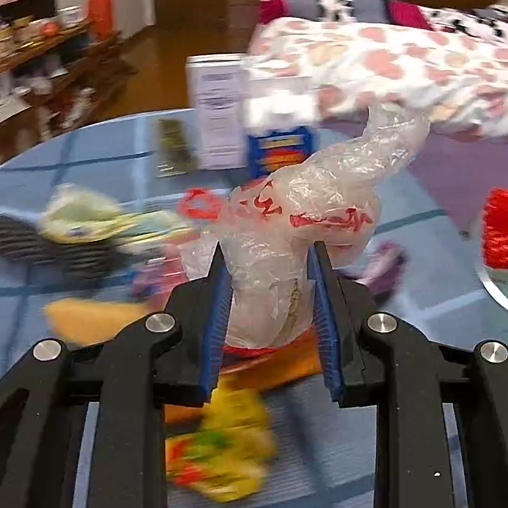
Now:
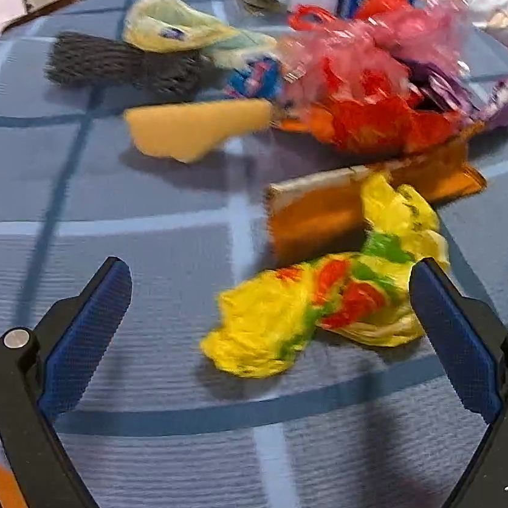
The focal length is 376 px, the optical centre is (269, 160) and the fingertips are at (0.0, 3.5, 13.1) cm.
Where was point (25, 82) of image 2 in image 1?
out of view
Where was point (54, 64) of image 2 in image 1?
out of view
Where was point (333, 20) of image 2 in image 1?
[217, 206]
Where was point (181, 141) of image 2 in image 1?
[84, 336]
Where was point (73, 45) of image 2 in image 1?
[6, 231]
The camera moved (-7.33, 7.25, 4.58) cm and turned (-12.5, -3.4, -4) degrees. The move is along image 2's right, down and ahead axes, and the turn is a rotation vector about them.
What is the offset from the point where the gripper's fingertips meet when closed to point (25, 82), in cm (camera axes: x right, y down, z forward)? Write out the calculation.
Match in image 1: out of view, so can't triangulate
Depth by eye ≈ 26.3 cm
Right of the camera ≈ -20.6 cm
Down from the camera ≈ -6.5 cm
Offset = (right, down, depth) - fingertips = (-20.6, -6.5, 26.3) - (0.0, 3.5, 13.1) = (-20.6, -10.0, 13.2) cm
Would closing now pinch that exact spot? no
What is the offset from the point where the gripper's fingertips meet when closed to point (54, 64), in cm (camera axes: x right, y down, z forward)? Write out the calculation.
Match in image 1: out of view, so can't triangulate
Depth by eye ≈ 24.8 cm
Right of the camera ≈ -16.5 cm
Down from the camera ≈ -7.4 cm
Offset = (right, down, depth) - fingertips = (-16.5, -7.4, 24.8) - (0.0, 3.5, 13.1) = (-16.5, -10.9, 11.7) cm
Would closing now pinch that exact spot? no
